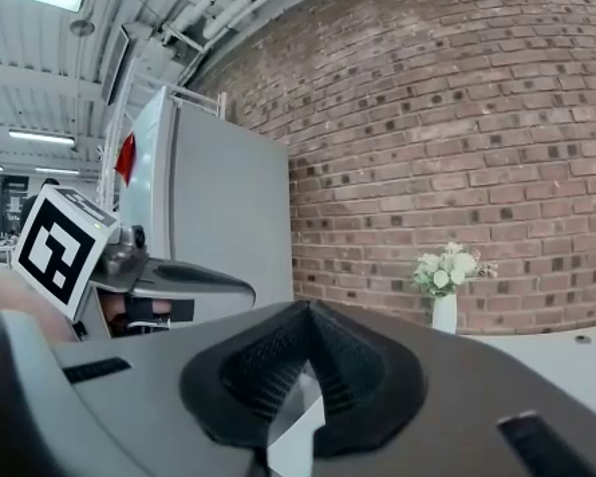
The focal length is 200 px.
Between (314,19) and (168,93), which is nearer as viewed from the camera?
(168,93)

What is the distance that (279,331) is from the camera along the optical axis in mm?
85

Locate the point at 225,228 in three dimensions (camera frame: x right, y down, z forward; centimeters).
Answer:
(-21.4, -2.7, 59.3)

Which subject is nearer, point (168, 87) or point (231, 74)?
point (168, 87)

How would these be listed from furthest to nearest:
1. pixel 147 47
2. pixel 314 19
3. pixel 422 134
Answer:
1. pixel 147 47
2. pixel 314 19
3. pixel 422 134

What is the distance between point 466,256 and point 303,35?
4.100ft

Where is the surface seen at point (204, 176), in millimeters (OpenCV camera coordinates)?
(-259, -164, 518)

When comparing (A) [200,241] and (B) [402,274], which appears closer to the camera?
(A) [200,241]

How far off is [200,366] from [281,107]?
109.1 centimetres

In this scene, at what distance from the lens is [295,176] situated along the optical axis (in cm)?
88.8

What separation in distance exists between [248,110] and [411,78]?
2.960ft

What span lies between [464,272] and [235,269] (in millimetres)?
635

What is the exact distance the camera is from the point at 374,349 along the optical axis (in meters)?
0.063

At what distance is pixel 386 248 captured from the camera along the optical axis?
68.1 centimetres

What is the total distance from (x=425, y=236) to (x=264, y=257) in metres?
0.555

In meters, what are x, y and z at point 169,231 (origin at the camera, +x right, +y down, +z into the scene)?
(-0.309, -0.011, 0.453)

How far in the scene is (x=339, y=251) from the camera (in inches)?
31.24

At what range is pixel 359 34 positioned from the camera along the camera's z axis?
60.4cm

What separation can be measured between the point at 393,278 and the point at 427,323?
204 mm

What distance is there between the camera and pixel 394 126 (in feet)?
1.981

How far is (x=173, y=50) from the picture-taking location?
1048 mm

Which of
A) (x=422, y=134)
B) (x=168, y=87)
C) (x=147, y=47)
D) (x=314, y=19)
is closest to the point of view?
(x=168, y=87)

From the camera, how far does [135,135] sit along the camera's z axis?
49.1 cm
